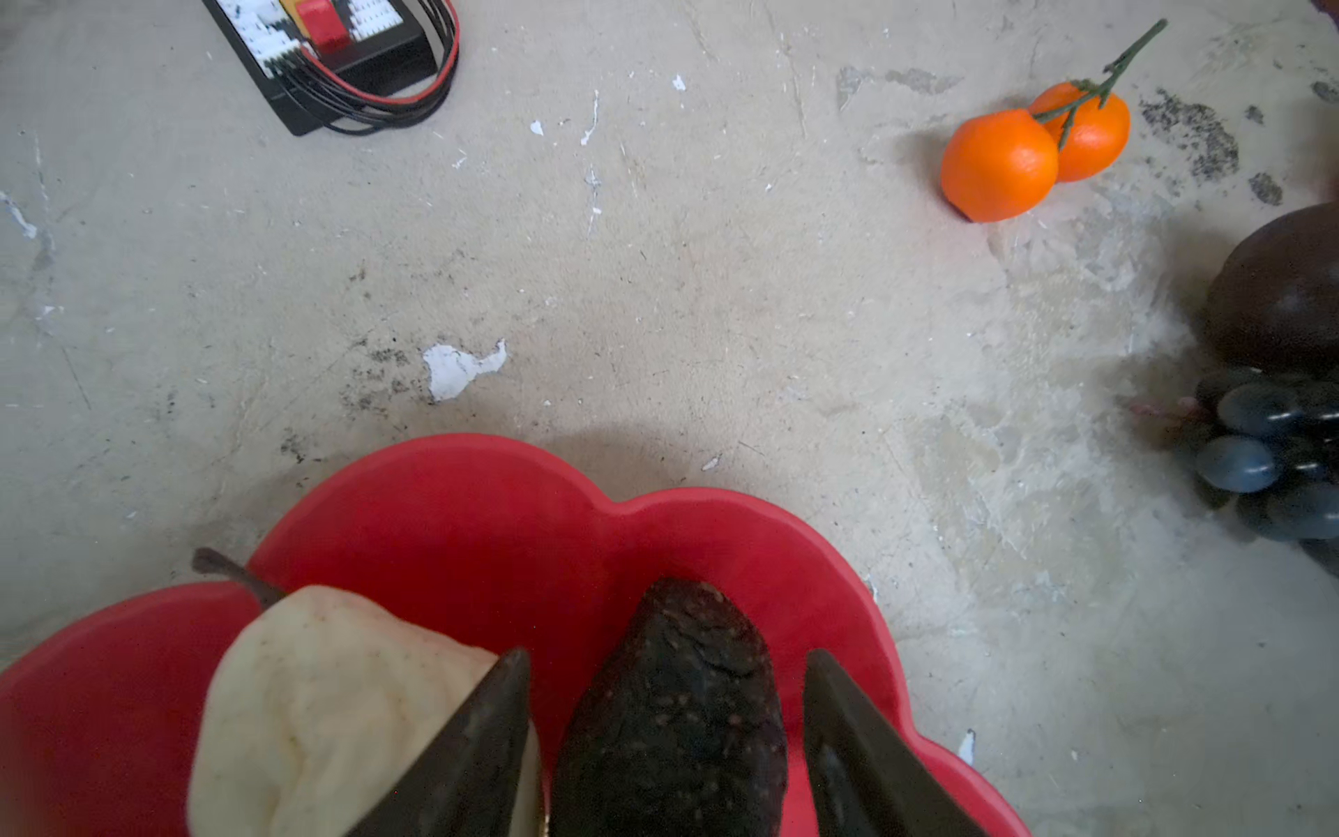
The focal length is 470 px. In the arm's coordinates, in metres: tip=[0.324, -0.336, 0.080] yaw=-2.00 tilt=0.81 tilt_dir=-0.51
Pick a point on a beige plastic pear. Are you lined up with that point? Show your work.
Beige plastic pear: pixel (326, 695)
Where the gripper would land if lowered straight down: (657, 674)
Offset right in the image ≈ -0.065 m
Offset up in the image ≈ -0.001 m
Image right, in the arm's axes = (cos(yaw), sin(yaw)) = (cos(-2.00), sin(-2.00)) = (-0.416, -0.909)
Image up, in the arm's axes = (-sin(yaw), cos(yaw)) = (0.909, -0.416)
Move = offset right × image right + offset up × image up = -0.065 × (-0.416, -0.909) + (-0.001) × (0.909, -0.416) = (0.026, 0.060) m
Target = tip + move = (0.324, -0.336) + (0.026, 0.060) = (0.350, -0.276) m
Distance to move = √(0.026² + 0.060²) = 0.065 m
Lined up (within 0.02 m)? 0.065 ≥ 0.02, so no
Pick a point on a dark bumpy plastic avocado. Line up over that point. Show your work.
Dark bumpy plastic avocado: pixel (681, 713)
Where the gripper would land if lowered straight down: (657, 674)
Offset right in the image ≈ 0.006 m
Offset up in the image ≈ -0.007 m
Image right, in the arm's axes = (cos(yaw), sin(yaw)) = (cos(-2.00), sin(-2.00)) = (-0.416, -0.909)
Image up, in the arm's axes = (-sin(yaw), cos(yaw)) = (0.909, -0.416)
Move = offset right × image right + offset up × image up = 0.006 × (-0.416, -0.909) + (-0.007) × (0.909, -0.416) = (-0.009, -0.003) m
Target = tip + move = (0.324, -0.336) + (-0.009, -0.003) = (0.315, -0.339) m
Distance to move = √((-0.009)² + (-0.003)²) = 0.009 m
Lined up before the move (within 0.02 m)? 0.009 < 0.02, so yes
